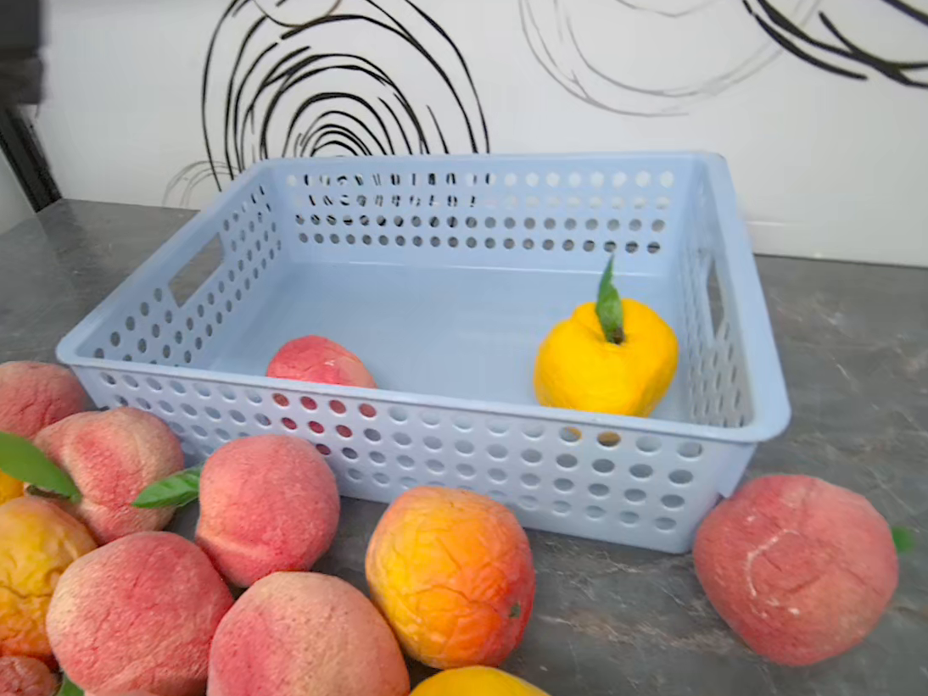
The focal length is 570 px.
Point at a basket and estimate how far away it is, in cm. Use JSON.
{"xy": [429, 258], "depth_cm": 46.0}
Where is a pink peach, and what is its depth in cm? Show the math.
Location: (271, 503)
Edges: (200, 510), (338, 510)
Span in pixels = 338 - 200 = 138 px
True span ≈ 6.0 cm
Distance = focal length × true span / span in pixels = 570 × 6.0 / 138 = 24.8 cm
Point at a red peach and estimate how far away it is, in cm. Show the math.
Location: (791, 548)
Edges: (729, 625), (869, 503)
Span in pixels = √((869 - 729)² + (625 - 503)²) = 186 px
True span ≈ 6.5 cm
Distance = focal length × true span / span in pixels = 570 × 6.5 / 186 = 19.9 cm
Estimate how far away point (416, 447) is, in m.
0.265
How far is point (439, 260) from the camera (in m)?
0.460
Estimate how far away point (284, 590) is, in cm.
19.9
